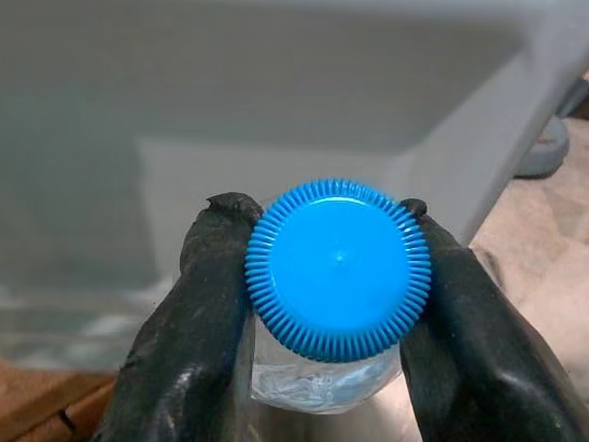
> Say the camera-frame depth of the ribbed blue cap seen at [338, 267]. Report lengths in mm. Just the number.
73
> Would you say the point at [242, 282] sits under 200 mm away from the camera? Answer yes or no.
yes
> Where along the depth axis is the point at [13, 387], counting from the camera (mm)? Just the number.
464
